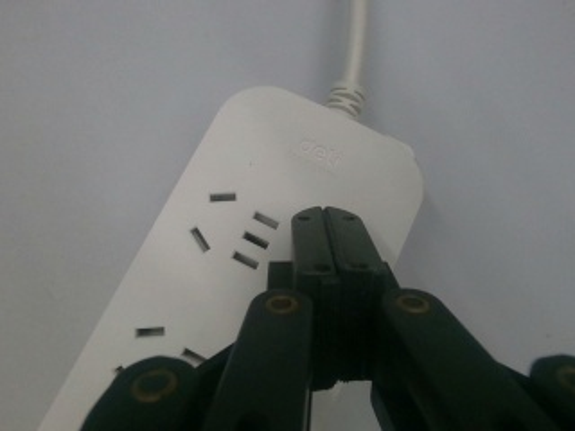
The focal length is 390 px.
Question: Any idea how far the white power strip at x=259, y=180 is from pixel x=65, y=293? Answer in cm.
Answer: ~8.3 centimeters

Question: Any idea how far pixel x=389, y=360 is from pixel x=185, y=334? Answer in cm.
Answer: ~6.1 centimeters

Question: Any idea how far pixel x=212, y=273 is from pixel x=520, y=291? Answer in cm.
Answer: ~11.4 centimeters

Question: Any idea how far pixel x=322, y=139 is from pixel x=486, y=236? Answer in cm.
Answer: ~7.8 centimeters

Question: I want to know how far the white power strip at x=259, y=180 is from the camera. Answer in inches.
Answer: Looks like 4.6 inches.

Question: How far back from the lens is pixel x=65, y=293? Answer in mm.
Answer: 137 millimeters from the camera.

